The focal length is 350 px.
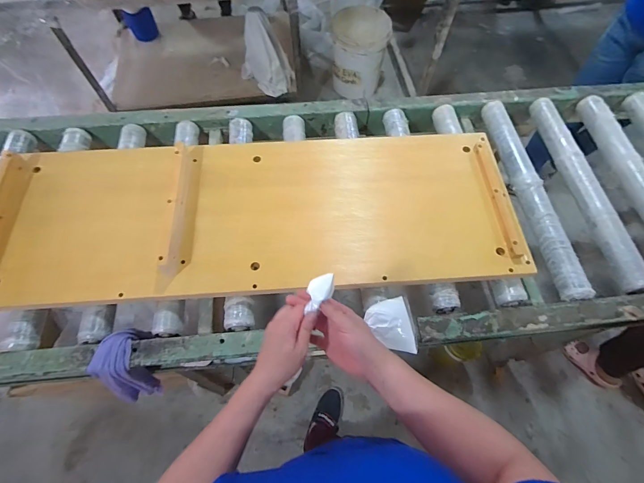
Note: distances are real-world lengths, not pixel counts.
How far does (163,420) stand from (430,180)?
1.223m

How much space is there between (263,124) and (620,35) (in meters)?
1.301

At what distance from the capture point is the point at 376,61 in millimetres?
1874

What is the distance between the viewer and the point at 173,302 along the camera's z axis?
0.725 m

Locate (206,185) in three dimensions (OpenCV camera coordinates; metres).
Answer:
(-0.276, -0.133, 0.826)

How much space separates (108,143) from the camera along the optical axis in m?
1.018

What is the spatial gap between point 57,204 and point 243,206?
0.423m

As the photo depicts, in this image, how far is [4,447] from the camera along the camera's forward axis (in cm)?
116.9

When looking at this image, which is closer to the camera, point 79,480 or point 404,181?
point 404,181

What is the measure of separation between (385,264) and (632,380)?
1.290 m

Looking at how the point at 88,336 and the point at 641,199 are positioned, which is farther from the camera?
the point at 641,199

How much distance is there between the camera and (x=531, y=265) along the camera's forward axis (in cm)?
73.8

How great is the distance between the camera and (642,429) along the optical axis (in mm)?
1299

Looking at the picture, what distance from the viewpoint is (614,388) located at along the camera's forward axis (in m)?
1.308

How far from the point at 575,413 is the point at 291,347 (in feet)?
4.621

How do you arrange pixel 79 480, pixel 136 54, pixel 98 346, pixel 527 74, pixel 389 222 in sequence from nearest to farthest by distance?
pixel 98 346 → pixel 389 222 → pixel 79 480 → pixel 136 54 → pixel 527 74

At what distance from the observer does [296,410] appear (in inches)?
50.57

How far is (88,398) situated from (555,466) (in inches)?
67.91

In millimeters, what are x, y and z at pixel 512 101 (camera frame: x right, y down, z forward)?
(569, -417, 1030)

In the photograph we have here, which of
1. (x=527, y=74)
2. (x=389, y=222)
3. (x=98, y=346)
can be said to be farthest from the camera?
(x=527, y=74)

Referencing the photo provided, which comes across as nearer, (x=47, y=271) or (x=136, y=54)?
(x=47, y=271)

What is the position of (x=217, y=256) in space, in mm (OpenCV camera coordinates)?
(-230, 34, 759)

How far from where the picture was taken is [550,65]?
7.311 ft
